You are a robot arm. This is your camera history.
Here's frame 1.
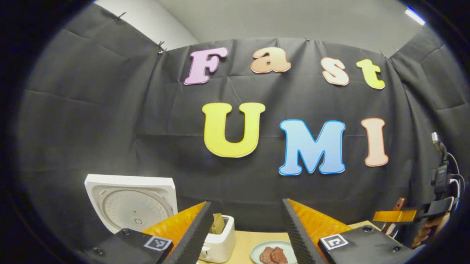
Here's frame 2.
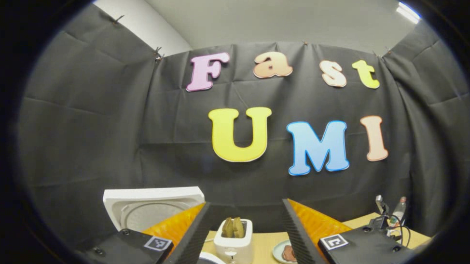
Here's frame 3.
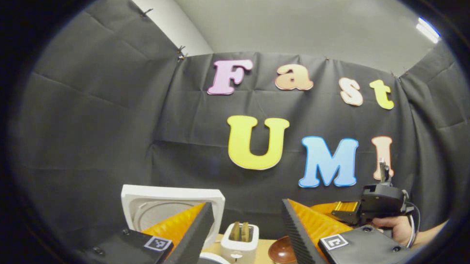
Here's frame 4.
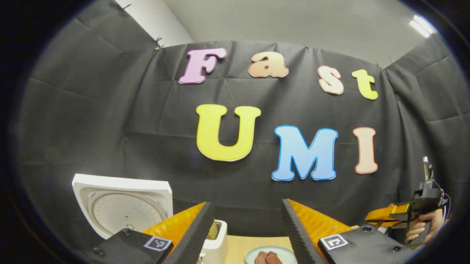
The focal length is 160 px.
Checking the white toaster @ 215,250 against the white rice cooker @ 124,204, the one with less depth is the white rice cooker.
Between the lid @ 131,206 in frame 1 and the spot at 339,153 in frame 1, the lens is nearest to the lid @ 131,206 in frame 1.
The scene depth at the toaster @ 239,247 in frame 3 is 0.40 m.
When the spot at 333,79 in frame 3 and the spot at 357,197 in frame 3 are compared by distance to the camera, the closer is the spot at 357,197 in frame 3.
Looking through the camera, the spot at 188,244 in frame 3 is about 0.07 m away.
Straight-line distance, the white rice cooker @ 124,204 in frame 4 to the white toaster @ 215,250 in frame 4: 0.34 m.
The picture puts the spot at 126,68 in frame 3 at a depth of 0.69 m.
